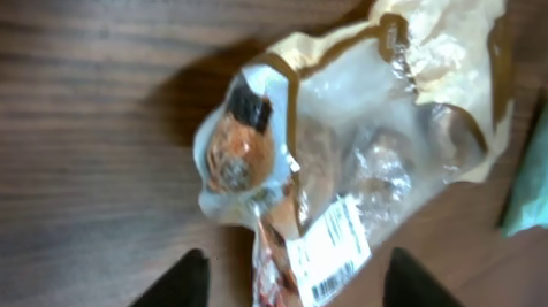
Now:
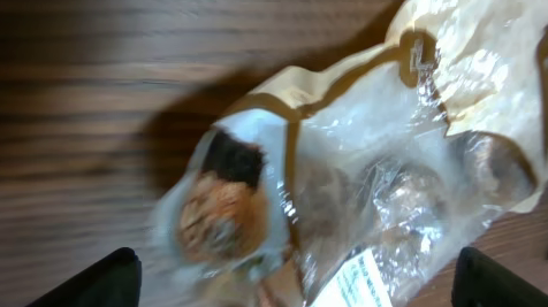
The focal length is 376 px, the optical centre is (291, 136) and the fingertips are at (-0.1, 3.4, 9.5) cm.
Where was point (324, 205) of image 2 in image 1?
[318, 151]
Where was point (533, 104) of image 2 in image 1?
[485, 82]
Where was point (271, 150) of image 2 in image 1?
[276, 101]
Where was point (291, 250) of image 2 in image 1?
[291, 185]
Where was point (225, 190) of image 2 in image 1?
[239, 131]
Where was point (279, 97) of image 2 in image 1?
[284, 58]
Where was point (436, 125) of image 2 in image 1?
[407, 95]
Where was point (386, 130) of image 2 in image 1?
[366, 96]
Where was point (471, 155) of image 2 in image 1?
[435, 123]
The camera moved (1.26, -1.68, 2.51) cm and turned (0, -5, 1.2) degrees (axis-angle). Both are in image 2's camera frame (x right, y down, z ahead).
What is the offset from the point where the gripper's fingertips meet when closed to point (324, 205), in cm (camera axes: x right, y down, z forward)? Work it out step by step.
Same point in image 1: (318, 151)
Lens distortion: small
Without the rotation = (318, 151) rotated by (0, 5, -1.2) degrees = (352, 150)
Parallax in y = 150 - 205 = -55 px
Pixels from centre = 150 - 136 = 14 px
Depth = (focal length · move down - pixels from centre · move ahead) / parallax = (376 · (-1.68) - 14 · 2.51) / (-55) = (-631.68 - 35.14) / (-55) = -666.82 / (-55) = 12.1 cm
Right of the camera = (x - centre x) · depth / focal length = (324 - 291) · 12.1 / 376 = 1.1 cm
Down from the camera = (y - centre y) · depth / focal length = (205 - 136) · 12.1 / 376 = 2.2 cm
From the fingertips = (right, down, depth) - fingertips = (1.1, 2.2, 12.1) - (-0.1, 3.4, 9.5) = (1.2, -1.2, 2.6) cm
Would the fingertips close on that exact spot? no
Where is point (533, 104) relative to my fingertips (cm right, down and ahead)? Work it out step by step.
Same point in image 1: (485, 82)
Lens distortion: small
Without the rotation = (485, 82) rotated by (0, 5, -1.2) degrees = (527, 75)
Parallax in y = 75 - 104 = -29 px
Pixels from centre = 75 - 136 = -61 px
Depth = (focal length · move down - pixels from centre · move ahead) / parallax = (376 · (-1.68) - (-61) · 2.51) / (-29) = (-631.68 - (-153.11)) / (-29) = -478.57 / (-29) = 16.5 cm
Right of the camera ≈ 10.8 cm
Down from the camera ≈ -1.5 cm
From the fingertips = (right, down, depth) - fingertips = (10.8, -1.5, 16.5) - (-0.1, 3.4, 9.5) = (10.9, -4.9, 7.0) cm
Would the fingertips close on that exact spot? no
